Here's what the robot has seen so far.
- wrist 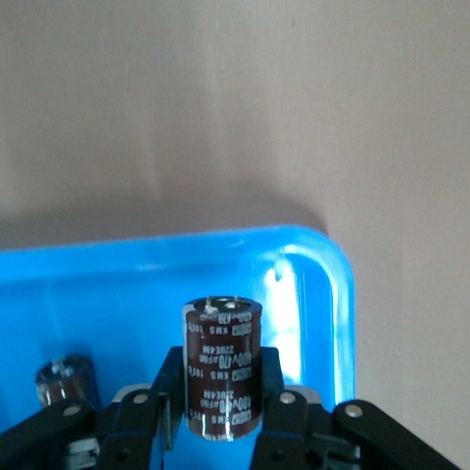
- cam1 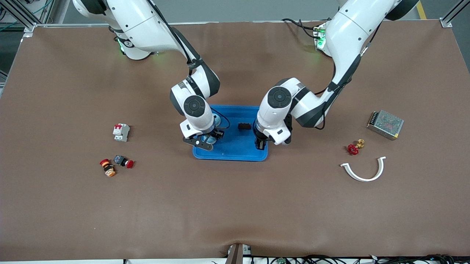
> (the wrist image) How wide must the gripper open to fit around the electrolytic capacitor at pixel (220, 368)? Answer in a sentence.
For the electrolytic capacitor at pixel (220, 368), the width is 0.027 m.
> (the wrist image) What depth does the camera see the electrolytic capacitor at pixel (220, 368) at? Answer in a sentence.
The distance between the lens and the electrolytic capacitor at pixel (220, 368) is 0.127 m.
